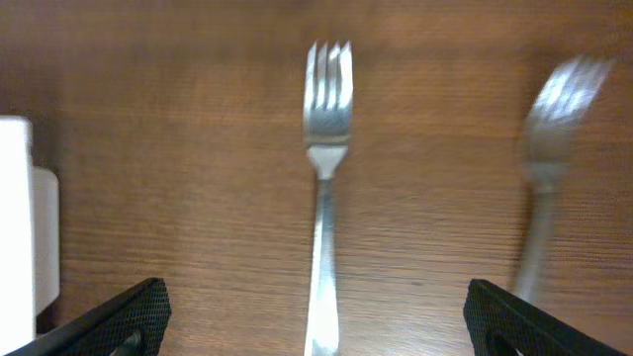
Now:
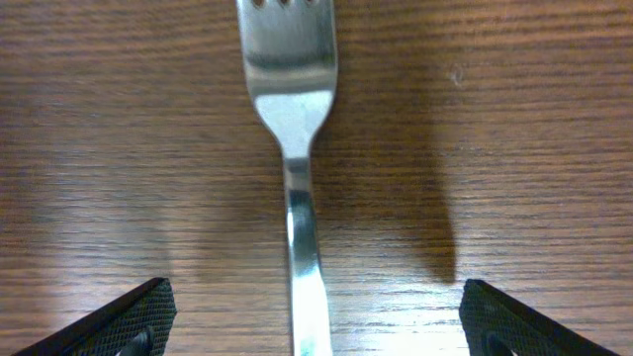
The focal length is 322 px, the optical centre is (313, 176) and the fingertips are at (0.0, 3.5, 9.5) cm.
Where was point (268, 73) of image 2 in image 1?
[315, 138]
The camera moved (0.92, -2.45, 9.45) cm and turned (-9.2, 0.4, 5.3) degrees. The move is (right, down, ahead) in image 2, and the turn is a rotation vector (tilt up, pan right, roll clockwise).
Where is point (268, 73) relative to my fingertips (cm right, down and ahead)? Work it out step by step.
Match in image 1: (315, 138)
Lens distortion: small
With the camera's turn undone = (315, 138) rotated by (9.2, -0.4, -5.3) degrees = (307, 84)
Disparity in x = 307 - 268 = 39 px
Pixels from centre = 307 - 313 = -6 px
Depth = (focal length · move right - pixels from centre · move ahead) / disparity = (322 · 0.92 - (-6) · 9.45) / 39 = (296.24 - (-56.7)) / 39 = 352.94 / 39 = 9.0 cm
Right of the camera = (x - centre x) · depth / focal length = (268 - 313) · 9.0 / 322 = -1.3 cm
Down from the camera = (y - centre y) · depth / focal length = (73 - 176) · 9.0 / 322 = -2.9 cm
From the fingertips = (right, down, depth) - fingertips = (-1.3, -2.9, 9.0) - (0.0, 3.5, 9.5) = (-1.3, -6.4, -0.5) cm
Is that point where the fingertips would close? no
